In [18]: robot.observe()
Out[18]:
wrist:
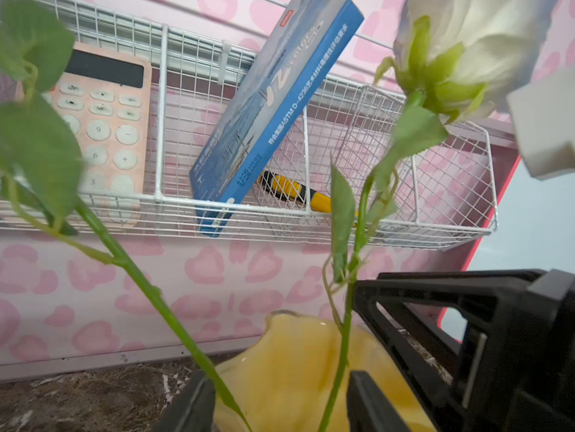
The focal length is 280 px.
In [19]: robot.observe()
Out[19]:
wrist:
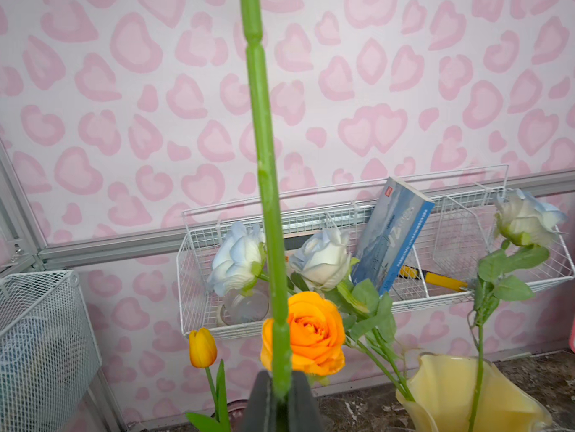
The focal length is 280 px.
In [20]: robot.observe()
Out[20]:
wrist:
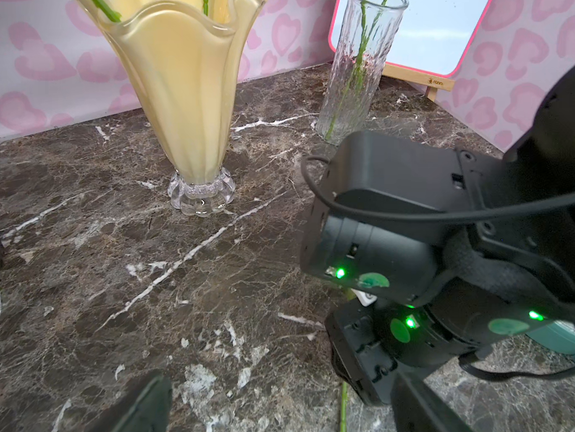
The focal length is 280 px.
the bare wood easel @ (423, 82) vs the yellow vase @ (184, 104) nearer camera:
the yellow vase
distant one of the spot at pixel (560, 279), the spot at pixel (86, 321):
the spot at pixel (86, 321)
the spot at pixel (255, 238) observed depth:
0.366 metres
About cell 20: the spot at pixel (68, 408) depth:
0.238 metres
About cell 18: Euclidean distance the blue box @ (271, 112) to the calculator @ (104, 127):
0.126 metres
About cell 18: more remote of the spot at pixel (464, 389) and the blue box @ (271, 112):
the blue box @ (271, 112)
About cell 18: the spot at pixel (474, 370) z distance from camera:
0.101 metres
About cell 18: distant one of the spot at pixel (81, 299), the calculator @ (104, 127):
the spot at pixel (81, 299)
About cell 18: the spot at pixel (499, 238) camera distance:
0.453 metres
